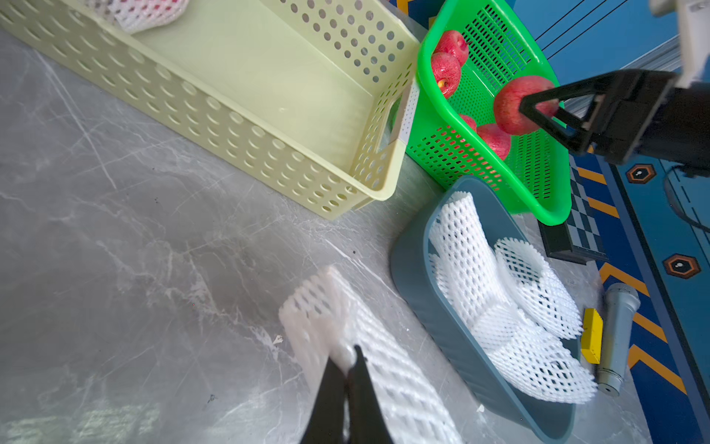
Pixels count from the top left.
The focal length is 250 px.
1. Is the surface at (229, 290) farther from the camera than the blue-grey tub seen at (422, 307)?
No
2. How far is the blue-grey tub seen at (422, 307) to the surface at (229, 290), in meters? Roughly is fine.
0.17 meters or so.
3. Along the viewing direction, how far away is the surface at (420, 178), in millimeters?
339 millimeters.
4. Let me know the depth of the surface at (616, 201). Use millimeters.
589 millimeters or so.
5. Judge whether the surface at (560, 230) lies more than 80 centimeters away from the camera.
No
